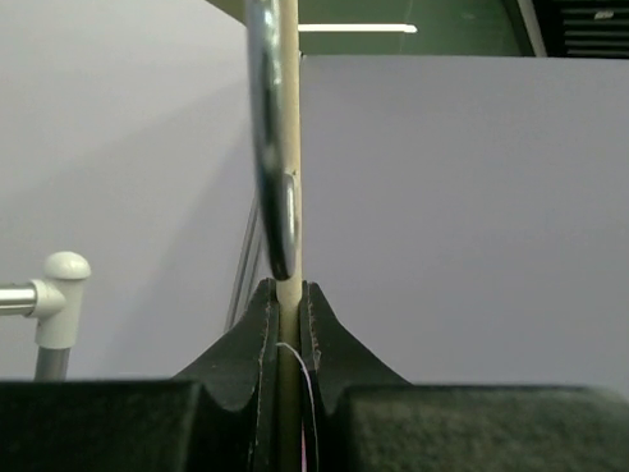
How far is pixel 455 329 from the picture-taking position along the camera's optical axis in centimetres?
81.2

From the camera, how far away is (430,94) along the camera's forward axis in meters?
0.948

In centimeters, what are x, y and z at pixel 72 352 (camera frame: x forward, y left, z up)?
(71.3, 35.3, -17.0)

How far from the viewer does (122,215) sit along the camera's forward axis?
74.0 cm

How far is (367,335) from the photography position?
0.870m

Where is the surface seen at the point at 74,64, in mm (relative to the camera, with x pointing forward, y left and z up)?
(628, 309, 221)

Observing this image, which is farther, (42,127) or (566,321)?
(566,321)

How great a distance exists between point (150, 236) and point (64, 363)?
475mm

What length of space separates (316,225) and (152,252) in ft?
1.036

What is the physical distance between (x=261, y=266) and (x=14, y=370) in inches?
18.90

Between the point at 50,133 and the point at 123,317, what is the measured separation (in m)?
0.307

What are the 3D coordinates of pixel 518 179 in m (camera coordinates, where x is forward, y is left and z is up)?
(0.835, -0.339, 0.094)

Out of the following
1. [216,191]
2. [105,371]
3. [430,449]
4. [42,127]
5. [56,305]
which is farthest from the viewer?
[216,191]

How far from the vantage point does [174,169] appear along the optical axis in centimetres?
80.9

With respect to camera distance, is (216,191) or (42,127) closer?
(42,127)

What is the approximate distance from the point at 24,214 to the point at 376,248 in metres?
0.559

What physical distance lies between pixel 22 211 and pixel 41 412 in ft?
2.209

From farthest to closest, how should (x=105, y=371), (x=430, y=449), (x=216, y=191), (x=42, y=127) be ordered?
(x=216, y=191)
(x=105, y=371)
(x=42, y=127)
(x=430, y=449)

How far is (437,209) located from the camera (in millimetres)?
877

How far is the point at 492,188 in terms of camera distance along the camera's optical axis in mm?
849

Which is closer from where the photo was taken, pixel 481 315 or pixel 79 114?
pixel 79 114

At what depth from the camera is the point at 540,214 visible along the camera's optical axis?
2.646 ft

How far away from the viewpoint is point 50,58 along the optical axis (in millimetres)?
598
